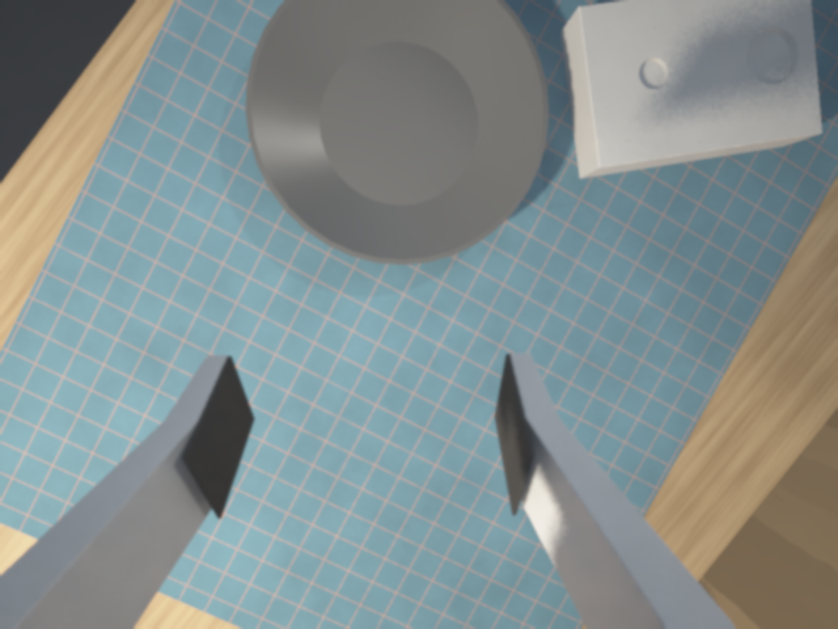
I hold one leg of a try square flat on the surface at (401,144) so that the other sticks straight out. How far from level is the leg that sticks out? 90 deg
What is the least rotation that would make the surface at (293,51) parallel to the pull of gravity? 58 deg
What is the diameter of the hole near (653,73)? 2 centimetres
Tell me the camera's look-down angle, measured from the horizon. 84 deg
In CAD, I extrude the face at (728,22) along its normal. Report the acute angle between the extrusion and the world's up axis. 0 deg
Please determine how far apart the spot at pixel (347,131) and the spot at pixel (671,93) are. 19 centimetres
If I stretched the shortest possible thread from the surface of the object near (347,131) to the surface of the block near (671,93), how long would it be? 2 centimetres
